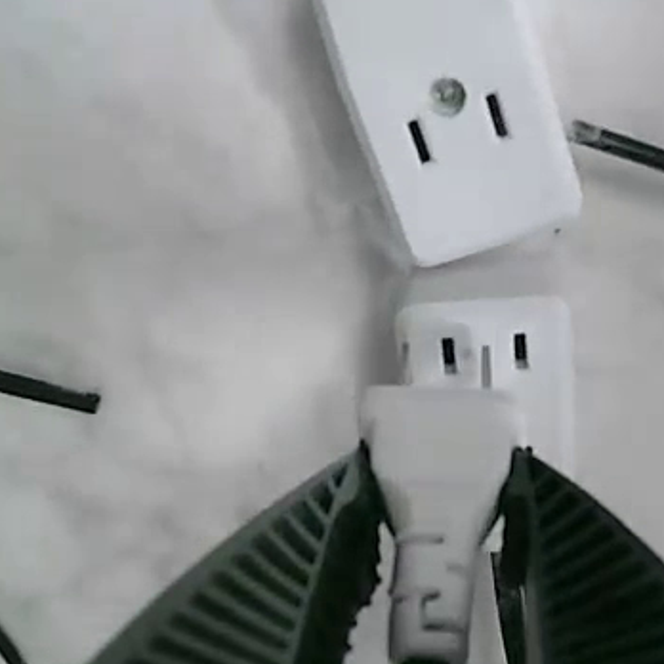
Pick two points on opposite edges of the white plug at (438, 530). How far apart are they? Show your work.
Real size ~ 3.7 cm
Opposite edges: (438, 388), (438, 659)
Apparent size = 659 - 388 = 271 px
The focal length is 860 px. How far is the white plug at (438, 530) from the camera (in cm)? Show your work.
Distance = focal length * real size / apparent size = 860 * 3.7 / 271 = 11.7 cm
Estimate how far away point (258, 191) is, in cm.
15.2
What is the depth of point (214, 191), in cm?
15.2
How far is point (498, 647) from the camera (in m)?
0.20
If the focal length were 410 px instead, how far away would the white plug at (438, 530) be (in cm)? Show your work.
Distance = focal length * real size / apparent size = 410 * 3.7 / 271 = 5.6 cm
